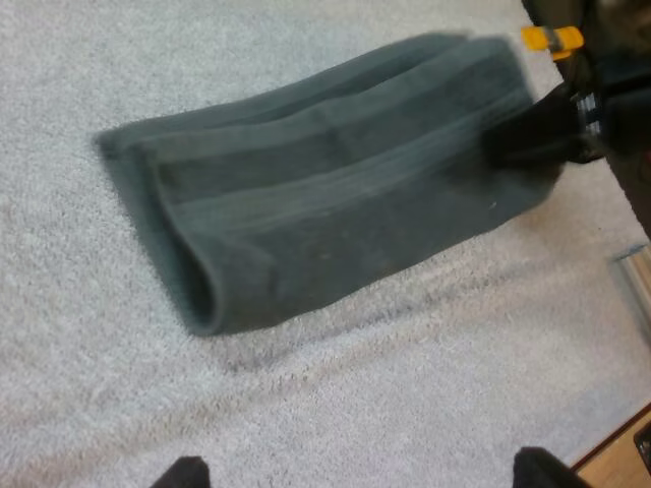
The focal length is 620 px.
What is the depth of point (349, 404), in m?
0.32
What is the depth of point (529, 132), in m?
0.37
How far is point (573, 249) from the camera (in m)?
0.47
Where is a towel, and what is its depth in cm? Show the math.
Location: (327, 214)
Opposite edges: (301, 80), (375, 280)
Size in pixels = √((375 − 301)² + (280 − 80)²) = 213 px
Real size ≈ 12.9 cm
Distance from the camera = focal length × real size ÷ size in pixels = 620 × 12.9 ÷ 213 = 37.5 cm
